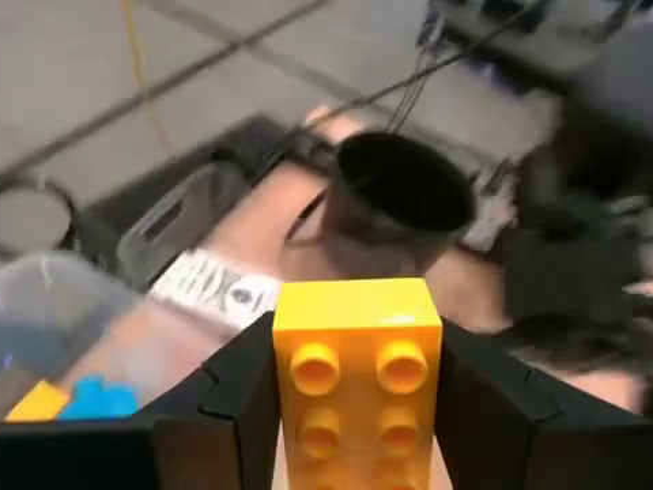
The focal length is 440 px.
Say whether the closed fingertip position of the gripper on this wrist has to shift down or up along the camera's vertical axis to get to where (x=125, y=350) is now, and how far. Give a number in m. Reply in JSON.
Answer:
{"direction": "down", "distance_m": 0.086}

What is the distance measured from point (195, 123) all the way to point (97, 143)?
458 millimetres

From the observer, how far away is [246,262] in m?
0.54

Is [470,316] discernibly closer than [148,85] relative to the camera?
Yes

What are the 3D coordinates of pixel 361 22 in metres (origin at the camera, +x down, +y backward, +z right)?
(-1.631, -3.246, 0.251)

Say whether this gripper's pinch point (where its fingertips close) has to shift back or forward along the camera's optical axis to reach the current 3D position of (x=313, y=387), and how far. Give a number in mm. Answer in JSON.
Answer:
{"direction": "back", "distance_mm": 24}

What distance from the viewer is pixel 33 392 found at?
0.36 metres

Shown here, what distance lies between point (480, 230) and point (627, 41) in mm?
455

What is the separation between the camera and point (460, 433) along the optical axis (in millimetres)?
80

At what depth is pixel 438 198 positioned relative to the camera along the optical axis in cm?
55.7

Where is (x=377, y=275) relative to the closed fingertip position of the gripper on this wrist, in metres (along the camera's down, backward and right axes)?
(0.014, -0.380, 0.050)

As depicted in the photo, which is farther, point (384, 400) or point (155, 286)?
point (155, 286)

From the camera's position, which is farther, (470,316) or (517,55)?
(517,55)

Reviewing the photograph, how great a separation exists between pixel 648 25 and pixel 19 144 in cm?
216.6

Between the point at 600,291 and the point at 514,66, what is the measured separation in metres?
0.75

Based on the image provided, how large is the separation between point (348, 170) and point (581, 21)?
72.4 centimetres

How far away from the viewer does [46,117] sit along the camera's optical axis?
6.336 ft

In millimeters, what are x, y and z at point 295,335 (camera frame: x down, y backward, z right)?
(17, -85, -6)

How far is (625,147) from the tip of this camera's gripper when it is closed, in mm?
177

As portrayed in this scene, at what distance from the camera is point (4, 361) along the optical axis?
13.04 inches

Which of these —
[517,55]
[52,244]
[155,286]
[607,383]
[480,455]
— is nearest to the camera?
[480,455]

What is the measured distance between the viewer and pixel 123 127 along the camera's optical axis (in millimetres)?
1998

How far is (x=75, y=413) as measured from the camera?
0.35 m

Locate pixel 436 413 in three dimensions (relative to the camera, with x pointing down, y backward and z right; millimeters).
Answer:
(34, -91, 22)

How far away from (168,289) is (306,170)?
30.8cm

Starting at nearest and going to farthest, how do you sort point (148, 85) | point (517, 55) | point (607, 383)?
1. point (607, 383)
2. point (517, 55)
3. point (148, 85)

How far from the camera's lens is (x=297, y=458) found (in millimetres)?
94
